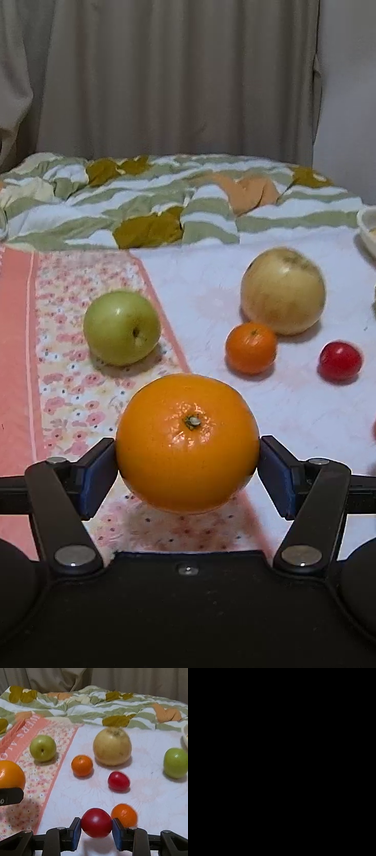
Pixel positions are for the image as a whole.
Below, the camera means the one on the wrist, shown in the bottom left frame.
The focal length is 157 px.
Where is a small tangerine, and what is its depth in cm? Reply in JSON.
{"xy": [126, 815], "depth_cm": 18.1}
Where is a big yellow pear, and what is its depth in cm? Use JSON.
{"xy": [112, 747], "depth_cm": 24.8}
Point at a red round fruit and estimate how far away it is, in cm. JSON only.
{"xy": [96, 823], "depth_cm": 13.4}
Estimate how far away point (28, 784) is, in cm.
26.3
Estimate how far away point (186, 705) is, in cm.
96.8
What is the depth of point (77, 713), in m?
0.859
